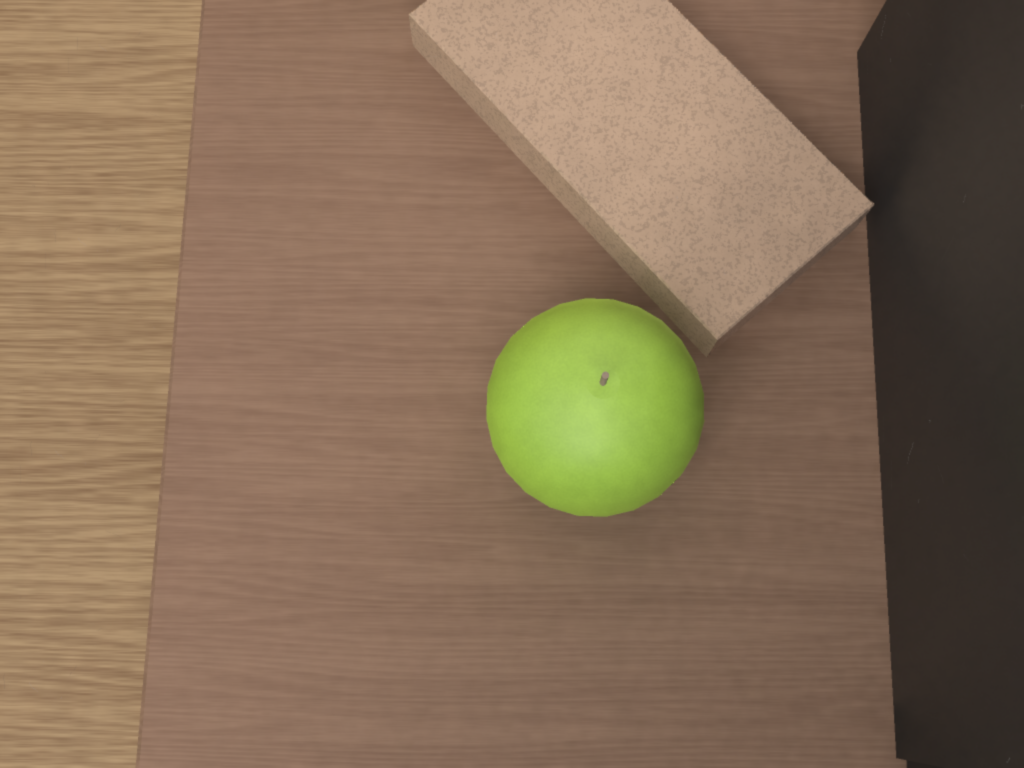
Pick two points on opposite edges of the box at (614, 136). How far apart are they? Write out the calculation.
True span: about 9.3 cm
Endpoints: (553, 194), (712, 45)
Span in the image = sqrt((712 - 553)^2 + (194 - 45)^2) = 218 px
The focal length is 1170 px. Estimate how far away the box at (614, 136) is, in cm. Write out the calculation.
Distance = focal length * true span / span in the image = 1170 * 9.3 / 218 = 49.9 cm
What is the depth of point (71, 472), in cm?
109.5
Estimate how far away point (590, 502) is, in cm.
42.6
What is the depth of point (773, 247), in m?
0.479
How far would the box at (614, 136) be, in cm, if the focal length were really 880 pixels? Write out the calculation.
Distance = focal length * true span / span in the image = 880 * 9.3 / 218 = 37.5 cm
